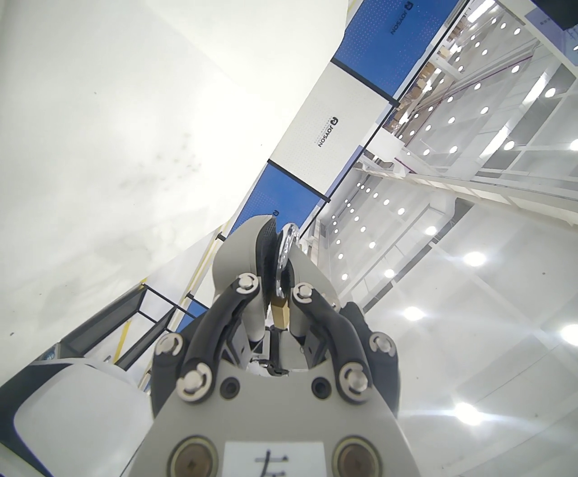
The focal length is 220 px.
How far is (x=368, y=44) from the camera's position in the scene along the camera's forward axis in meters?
2.357

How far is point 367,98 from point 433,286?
6741mm

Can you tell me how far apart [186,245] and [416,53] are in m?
3.282

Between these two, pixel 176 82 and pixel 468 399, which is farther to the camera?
pixel 468 399

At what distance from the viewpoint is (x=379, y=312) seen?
8.090 meters

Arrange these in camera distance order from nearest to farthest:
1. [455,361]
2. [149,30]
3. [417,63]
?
1. [149,30]
2. [417,63]
3. [455,361]

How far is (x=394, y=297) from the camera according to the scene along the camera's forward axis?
7.912 metres

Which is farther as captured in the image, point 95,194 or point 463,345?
point 463,345

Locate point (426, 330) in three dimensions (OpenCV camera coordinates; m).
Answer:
(4.461, 2.793, 6.467)

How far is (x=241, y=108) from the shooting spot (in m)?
0.294

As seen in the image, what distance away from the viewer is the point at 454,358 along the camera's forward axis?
549.2 cm

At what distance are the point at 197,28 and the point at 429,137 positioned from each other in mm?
12447

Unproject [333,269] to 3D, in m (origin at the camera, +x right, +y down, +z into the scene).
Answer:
(2.527, 1.444, 10.521)

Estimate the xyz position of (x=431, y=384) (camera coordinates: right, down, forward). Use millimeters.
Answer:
(4130, 3994, 5658)

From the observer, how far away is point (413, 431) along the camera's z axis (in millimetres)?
5376

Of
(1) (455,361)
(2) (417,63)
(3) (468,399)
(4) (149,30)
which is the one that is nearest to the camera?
(4) (149,30)

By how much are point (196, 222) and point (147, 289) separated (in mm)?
2373

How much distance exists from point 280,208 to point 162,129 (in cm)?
317.3

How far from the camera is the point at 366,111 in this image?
260.5cm

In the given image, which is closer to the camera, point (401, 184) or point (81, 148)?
point (81, 148)

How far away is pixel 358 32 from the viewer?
91.94 inches

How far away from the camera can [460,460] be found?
14.506 feet

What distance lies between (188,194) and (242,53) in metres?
0.193
